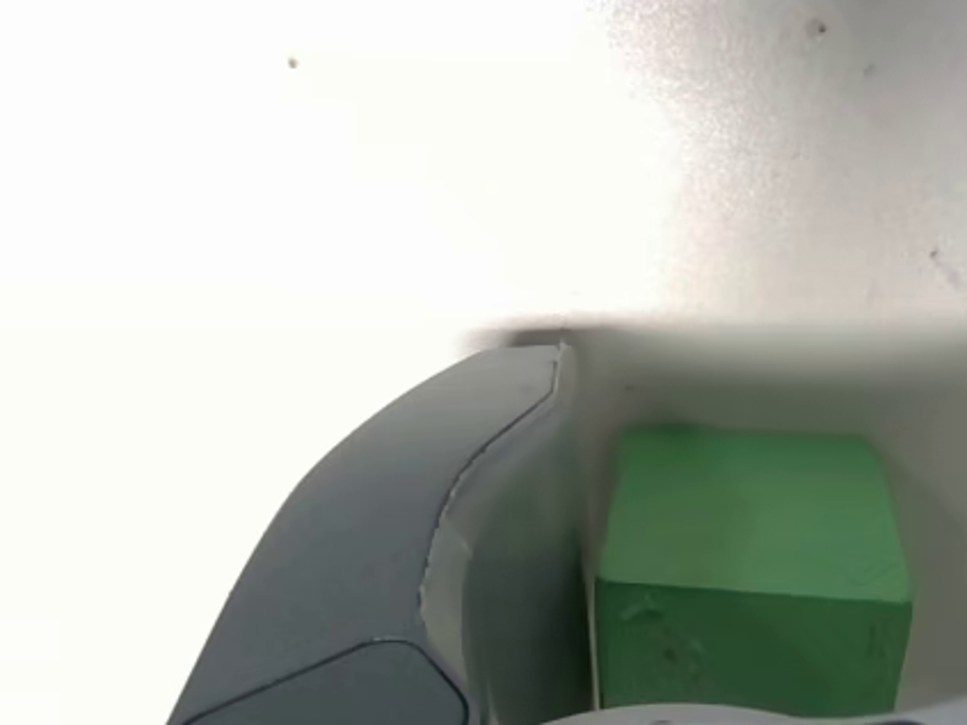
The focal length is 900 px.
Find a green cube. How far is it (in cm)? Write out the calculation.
Pixel: (753, 568)
Edge pixels: (601, 564), (909, 577)
Size in the image = √((909 - 601)² + (577 - 564)²) = 308 px
Physical size ≈ 3.9 cm
Depth = focal length · physical size / size in the image = 900 · 3.9 / 308 = 11.4 cm
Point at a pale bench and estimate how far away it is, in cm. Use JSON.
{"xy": [184, 163], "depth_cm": 13.7}
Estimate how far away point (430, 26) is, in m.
0.120
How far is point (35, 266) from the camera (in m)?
0.151
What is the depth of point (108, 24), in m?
0.127
